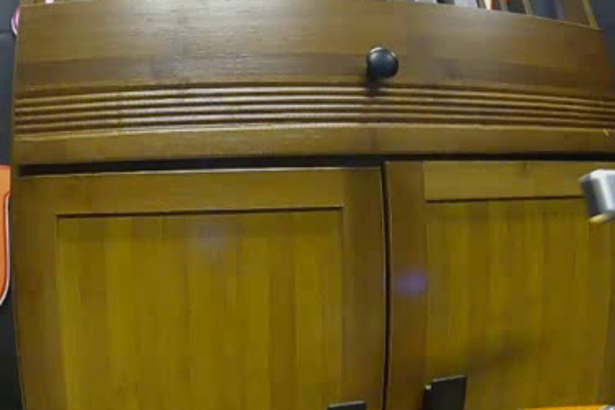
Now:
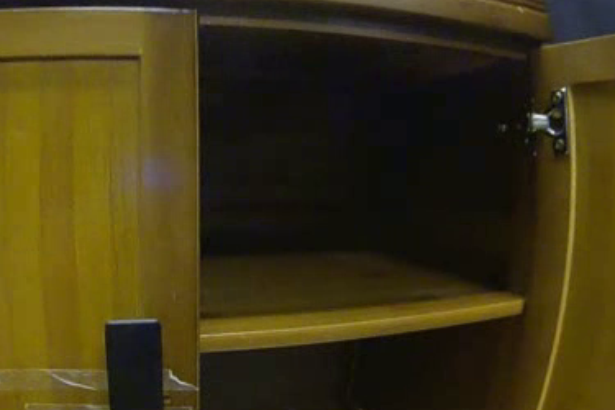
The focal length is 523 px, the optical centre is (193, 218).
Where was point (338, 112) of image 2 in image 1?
hidden
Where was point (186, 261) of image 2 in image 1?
[377, 361]
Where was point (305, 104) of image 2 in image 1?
hidden
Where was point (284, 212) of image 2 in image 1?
hidden
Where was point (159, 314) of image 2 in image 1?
[364, 397]
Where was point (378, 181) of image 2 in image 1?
hidden
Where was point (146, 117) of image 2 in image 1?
[349, 254]
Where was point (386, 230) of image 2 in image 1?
hidden
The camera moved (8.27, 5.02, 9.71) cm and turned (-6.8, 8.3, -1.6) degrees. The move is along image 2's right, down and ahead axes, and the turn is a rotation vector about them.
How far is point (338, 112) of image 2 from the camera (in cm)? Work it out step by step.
Same point in image 1: hidden, so can't triangulate
Estimated depth ≈ 61.1 cm
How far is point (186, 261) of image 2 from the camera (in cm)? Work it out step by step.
Same point in image 1: (377, 361)
Lens distortion: too large to triangulate
Estimated depth ≈ 29.3 cm
